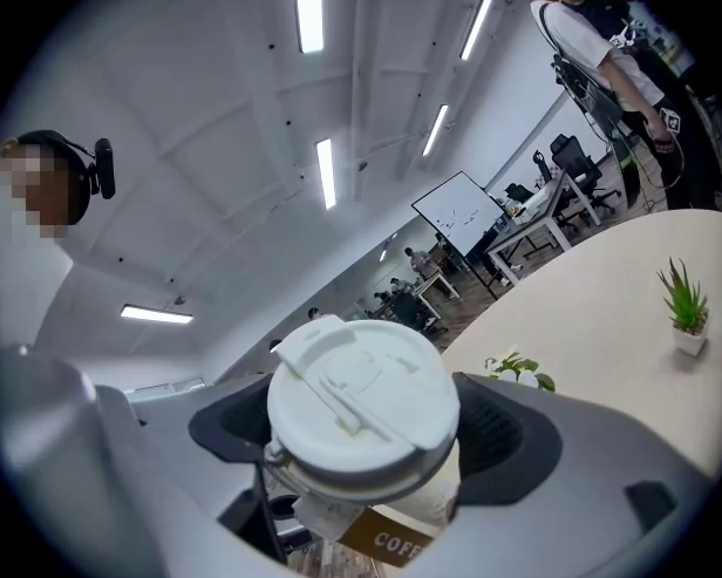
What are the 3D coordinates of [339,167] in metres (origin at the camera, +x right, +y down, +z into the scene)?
(-0.415, -2.302, 2.944)

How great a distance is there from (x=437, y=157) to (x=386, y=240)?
9.845 ft

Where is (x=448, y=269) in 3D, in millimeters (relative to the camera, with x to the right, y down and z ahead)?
(2568, -588, 4869)

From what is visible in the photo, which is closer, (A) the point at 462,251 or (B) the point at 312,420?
(B) the point at 312,420

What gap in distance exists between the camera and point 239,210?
2409 mm

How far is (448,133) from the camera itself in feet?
10.82

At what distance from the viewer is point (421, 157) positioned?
157.73 inches

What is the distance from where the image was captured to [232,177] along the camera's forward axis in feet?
6.30

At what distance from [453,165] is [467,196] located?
2987mm

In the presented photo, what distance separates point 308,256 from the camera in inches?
142.62

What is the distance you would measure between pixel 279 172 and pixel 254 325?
283.6cm

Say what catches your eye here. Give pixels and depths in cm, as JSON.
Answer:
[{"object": "lid", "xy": [362, 396], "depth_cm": 6.2}]

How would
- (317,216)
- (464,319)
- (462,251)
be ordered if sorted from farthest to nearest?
(317,216)
(464,319)
(462,251)

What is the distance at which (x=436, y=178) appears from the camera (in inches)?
173.11

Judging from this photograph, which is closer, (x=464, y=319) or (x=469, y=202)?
(x=469, y=202)

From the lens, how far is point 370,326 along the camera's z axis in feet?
0.29

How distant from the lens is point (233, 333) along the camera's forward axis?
3.15m

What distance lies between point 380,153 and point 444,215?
247.9 centimetres
